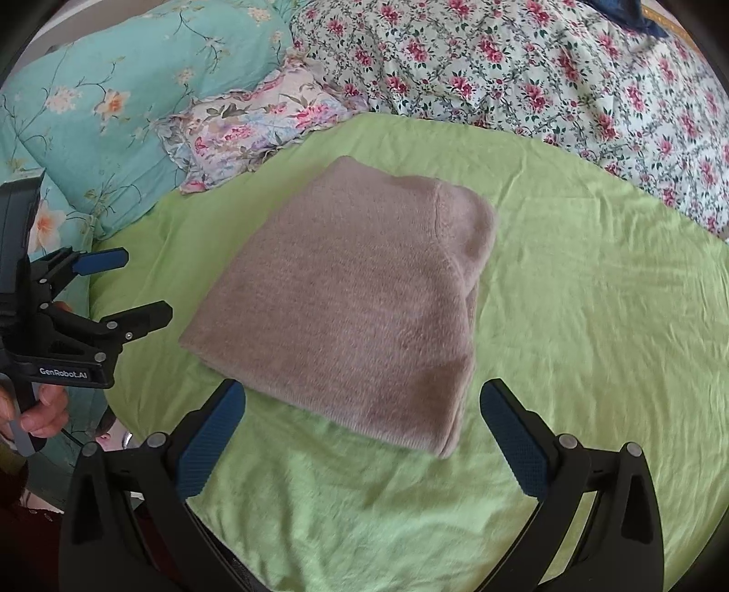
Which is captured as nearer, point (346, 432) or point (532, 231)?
point (346, 432)

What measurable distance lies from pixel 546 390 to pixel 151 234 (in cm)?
60.6

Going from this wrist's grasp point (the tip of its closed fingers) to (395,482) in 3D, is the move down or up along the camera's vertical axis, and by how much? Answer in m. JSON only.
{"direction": "down", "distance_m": 0.085}

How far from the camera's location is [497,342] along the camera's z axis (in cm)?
21.8

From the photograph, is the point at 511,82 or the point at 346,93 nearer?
the point at 511,82

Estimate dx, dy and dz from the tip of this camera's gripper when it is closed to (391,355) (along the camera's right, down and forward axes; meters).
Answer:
(0.018, -0.001, 0.051)

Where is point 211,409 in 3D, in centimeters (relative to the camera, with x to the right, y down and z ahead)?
(-5.1, 3.7, 8.0)

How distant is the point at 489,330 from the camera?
226 millimetres

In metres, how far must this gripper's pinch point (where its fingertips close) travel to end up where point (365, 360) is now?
0.052

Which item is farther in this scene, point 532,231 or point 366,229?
point 532,231

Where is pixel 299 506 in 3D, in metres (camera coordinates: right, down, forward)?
(-0.043, 0.142, 0.152)

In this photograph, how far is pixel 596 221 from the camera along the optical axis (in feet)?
0.935

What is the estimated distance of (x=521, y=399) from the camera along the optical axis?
184mm

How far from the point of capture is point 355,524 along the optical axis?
142 mm

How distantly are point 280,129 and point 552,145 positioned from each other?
551mm

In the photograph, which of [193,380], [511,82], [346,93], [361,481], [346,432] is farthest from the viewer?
[346,93]

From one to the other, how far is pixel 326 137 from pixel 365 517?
60.4 cm

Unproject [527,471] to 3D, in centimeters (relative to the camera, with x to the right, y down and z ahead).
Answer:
(5.0, 5.2, 6.2)

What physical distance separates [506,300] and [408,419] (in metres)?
0.157

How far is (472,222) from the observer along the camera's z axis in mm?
248

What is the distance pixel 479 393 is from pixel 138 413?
0.334 metres

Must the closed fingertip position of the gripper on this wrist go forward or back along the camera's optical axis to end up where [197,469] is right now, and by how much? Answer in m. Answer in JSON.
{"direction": "back", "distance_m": 0.068}

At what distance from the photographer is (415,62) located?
15.68 inches

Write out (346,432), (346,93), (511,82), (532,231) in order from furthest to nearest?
(346,93), (511,82), (532,231), (346,432)

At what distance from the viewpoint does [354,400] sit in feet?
0.549

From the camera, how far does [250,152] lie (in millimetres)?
500

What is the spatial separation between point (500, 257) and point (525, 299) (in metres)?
0.060
